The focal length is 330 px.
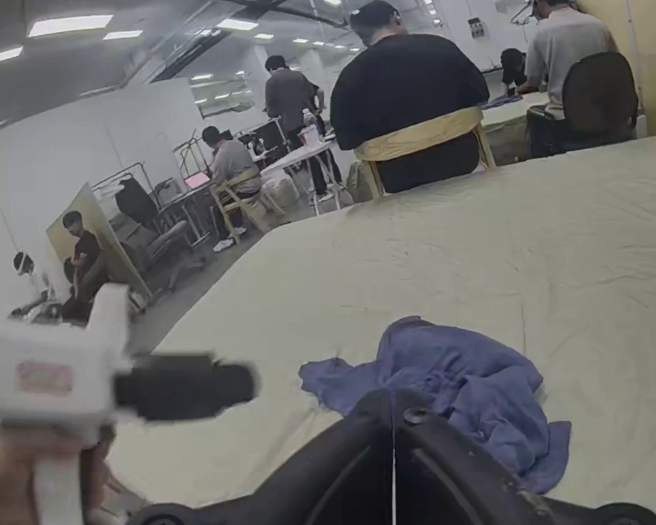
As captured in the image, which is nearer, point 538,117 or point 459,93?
point 459,93

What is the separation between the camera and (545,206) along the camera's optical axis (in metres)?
0.672

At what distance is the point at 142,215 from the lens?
3.608 m

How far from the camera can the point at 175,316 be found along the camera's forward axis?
2.677 meters

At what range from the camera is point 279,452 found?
1.435 feet

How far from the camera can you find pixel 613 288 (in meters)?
0.375

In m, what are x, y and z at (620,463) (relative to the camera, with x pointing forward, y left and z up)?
(0.196, -0.273, -0.209)

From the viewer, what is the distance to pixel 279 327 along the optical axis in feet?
2.437

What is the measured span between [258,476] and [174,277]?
12.142ft

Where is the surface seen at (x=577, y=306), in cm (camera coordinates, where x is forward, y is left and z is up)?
(39.2, -36.4, -7.2)

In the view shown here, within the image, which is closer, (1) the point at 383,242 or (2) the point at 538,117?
(1) the point at 383,242

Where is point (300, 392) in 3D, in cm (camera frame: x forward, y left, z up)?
(53.1, 5.1, -21.5)

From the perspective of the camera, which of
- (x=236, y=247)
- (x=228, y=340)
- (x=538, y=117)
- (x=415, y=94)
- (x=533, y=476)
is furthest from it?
(x=236, y=247)

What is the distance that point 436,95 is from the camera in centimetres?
104.3

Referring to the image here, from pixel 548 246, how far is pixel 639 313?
0.839 ft

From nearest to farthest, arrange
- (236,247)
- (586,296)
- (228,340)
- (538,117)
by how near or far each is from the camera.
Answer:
1. (586,296)
2. (228,340)
3. (538,117)
4. (236,247)

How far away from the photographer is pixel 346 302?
0.710 meters

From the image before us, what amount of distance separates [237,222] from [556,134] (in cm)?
332.9

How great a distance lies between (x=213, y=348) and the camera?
792mm

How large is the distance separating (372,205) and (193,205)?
2.818 metres

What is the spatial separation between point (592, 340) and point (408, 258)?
461 millimetres

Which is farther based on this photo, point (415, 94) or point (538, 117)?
point (538, 117)

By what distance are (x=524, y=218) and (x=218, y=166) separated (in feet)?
10.684
